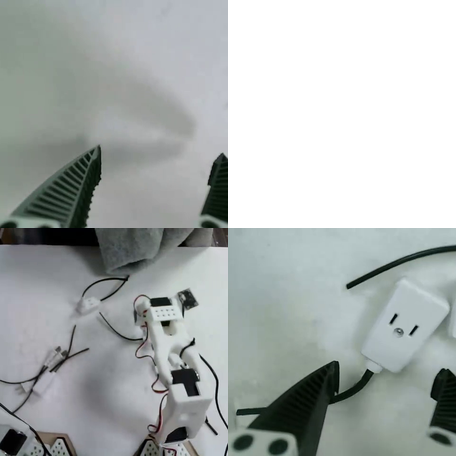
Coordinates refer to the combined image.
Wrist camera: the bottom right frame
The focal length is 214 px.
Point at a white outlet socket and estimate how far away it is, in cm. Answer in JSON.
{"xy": [405, 325], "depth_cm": 12.8}
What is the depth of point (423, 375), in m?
0.15
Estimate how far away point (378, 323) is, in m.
0.13
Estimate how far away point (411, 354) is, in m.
0.13
